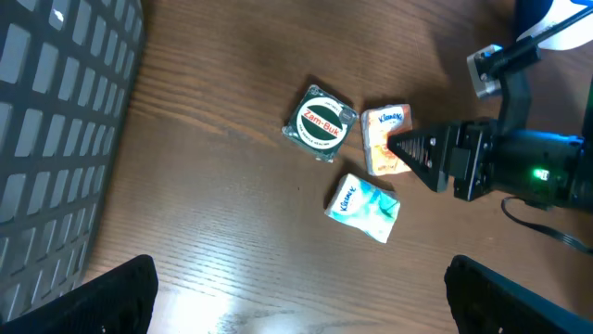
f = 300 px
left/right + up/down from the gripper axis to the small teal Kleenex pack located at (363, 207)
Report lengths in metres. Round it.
0.07 metres to the right, 0.11 metres down
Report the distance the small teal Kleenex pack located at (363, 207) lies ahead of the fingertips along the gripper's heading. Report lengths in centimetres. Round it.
20 centimetres
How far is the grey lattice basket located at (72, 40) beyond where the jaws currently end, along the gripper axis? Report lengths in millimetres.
122 millimetres
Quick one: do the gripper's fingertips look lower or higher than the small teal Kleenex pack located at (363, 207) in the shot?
Lower
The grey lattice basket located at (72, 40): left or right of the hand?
Left
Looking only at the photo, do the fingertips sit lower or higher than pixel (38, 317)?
Higher
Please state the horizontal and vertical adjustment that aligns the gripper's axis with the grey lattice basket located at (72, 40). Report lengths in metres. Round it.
0.13 metres to the left, 0.06 metres up
